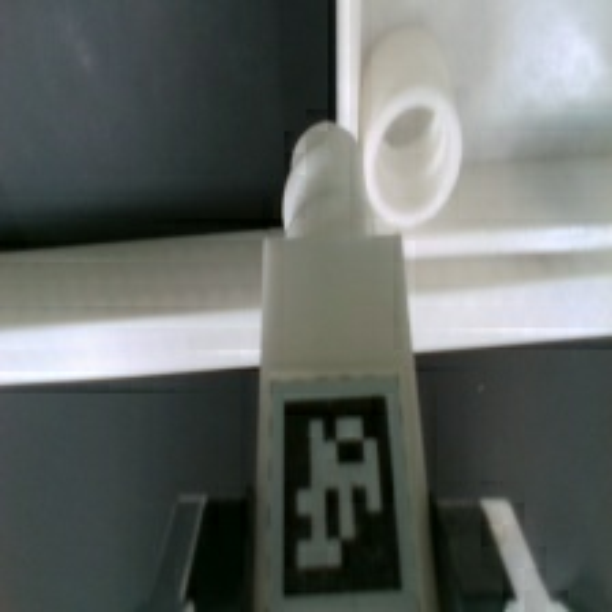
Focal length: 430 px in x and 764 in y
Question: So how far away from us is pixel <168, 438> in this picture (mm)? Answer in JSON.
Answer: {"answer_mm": 268}

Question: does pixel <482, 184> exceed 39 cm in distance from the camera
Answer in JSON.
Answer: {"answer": false}

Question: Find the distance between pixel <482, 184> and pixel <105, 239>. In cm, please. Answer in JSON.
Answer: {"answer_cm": 17.0}

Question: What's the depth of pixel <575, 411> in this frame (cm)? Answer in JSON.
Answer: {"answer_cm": 25.4}

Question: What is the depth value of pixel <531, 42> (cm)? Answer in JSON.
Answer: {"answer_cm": 16.1}

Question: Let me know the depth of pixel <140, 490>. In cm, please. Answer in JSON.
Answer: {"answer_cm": 29.2}

